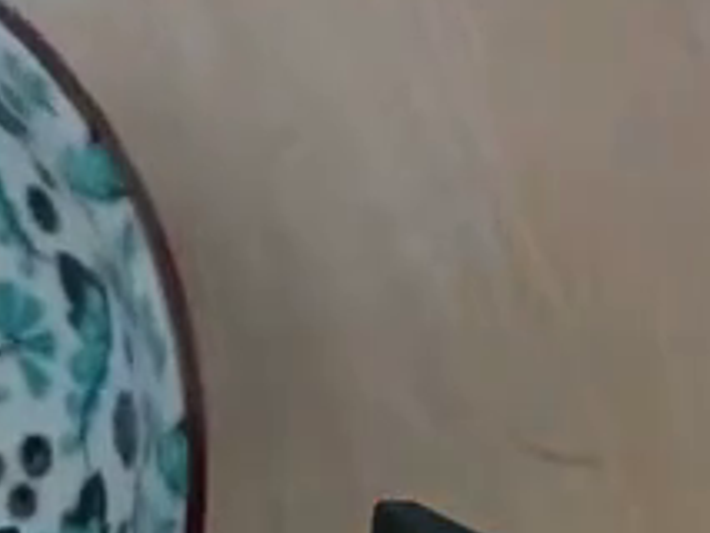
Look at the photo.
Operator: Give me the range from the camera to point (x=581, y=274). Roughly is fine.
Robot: 0.16 meters.
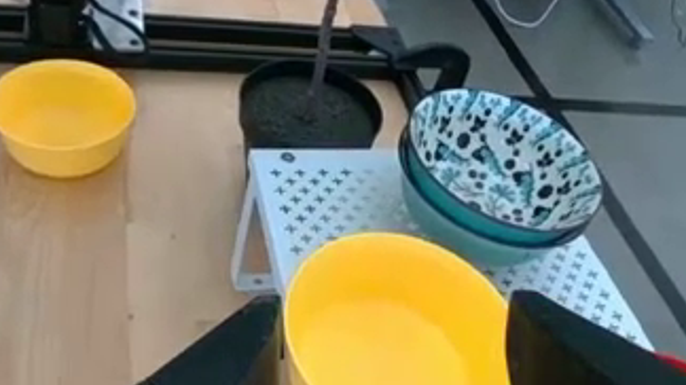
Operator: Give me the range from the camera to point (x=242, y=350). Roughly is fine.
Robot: 0.08 meters.
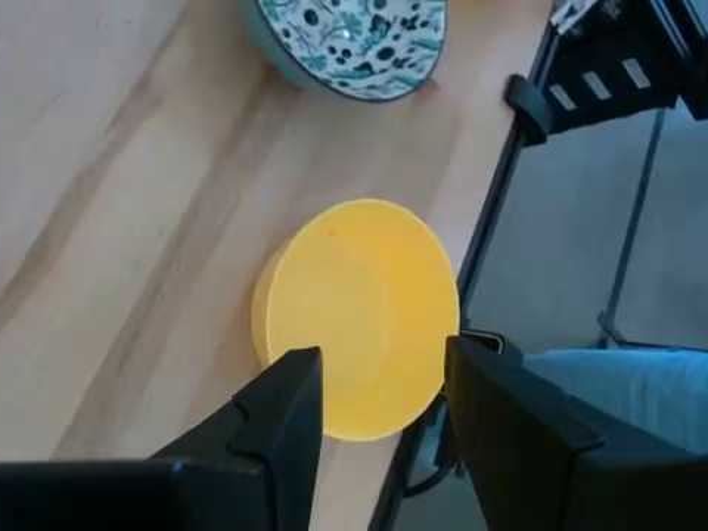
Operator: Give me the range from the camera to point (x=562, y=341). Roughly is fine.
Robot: 1.85 meters.
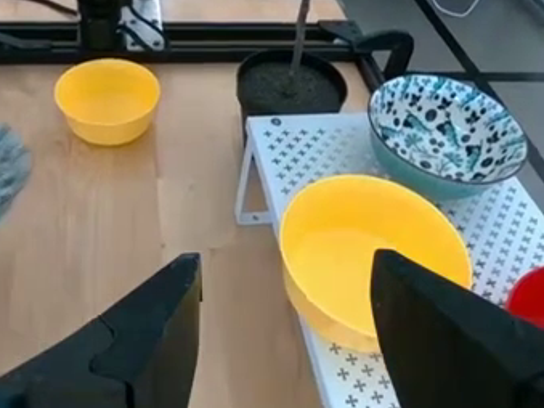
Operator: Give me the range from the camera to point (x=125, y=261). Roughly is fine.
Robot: 0.50 meters.
